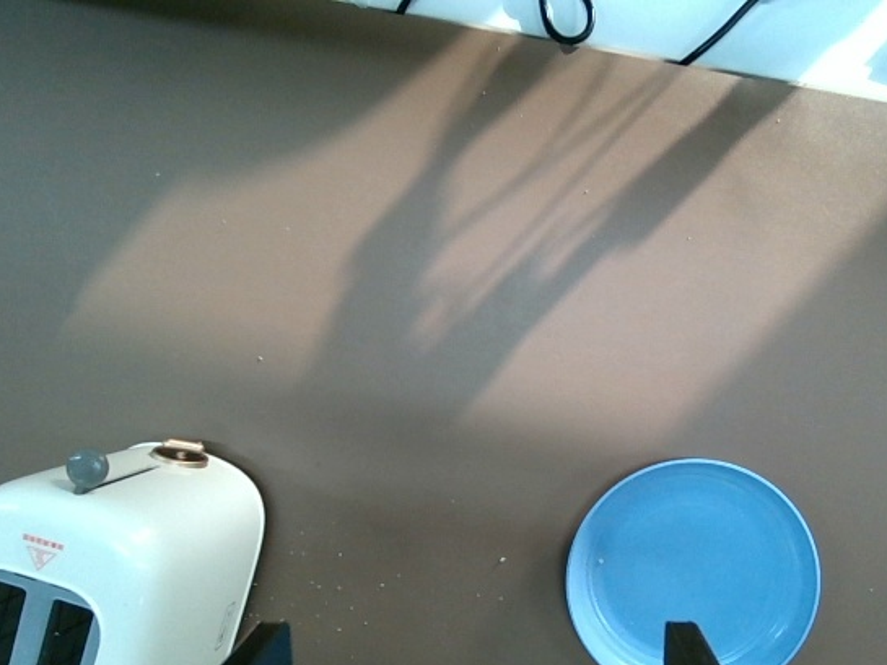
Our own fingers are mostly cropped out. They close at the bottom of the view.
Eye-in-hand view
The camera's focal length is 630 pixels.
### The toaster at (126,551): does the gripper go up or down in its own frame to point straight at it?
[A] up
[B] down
B

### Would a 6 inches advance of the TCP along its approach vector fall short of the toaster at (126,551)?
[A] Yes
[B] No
A

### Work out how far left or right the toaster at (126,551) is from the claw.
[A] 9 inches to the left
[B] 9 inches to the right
A

